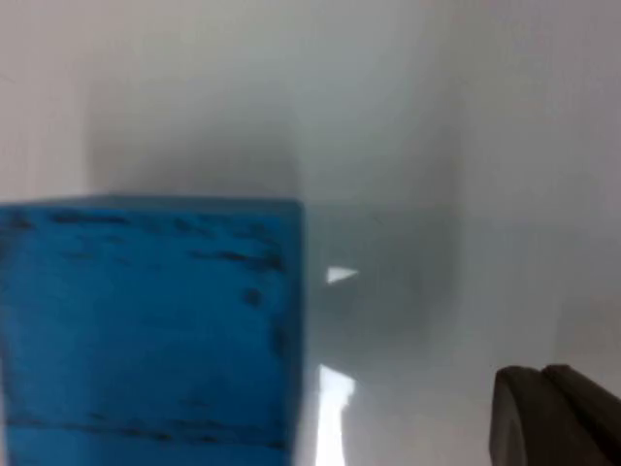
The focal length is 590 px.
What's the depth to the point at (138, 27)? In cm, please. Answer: Approx. 14.3 centimeters.
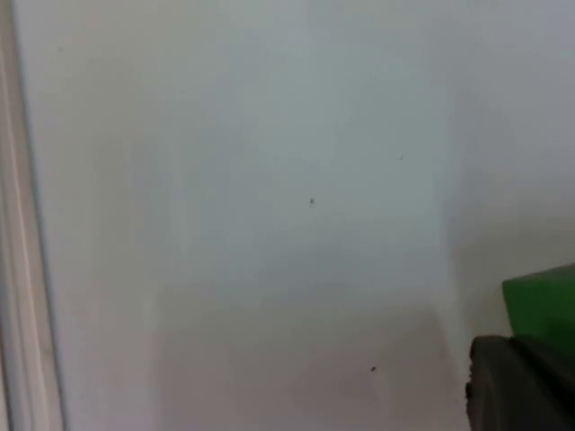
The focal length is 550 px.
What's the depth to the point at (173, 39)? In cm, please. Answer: Approx. 14.1 centimeters.
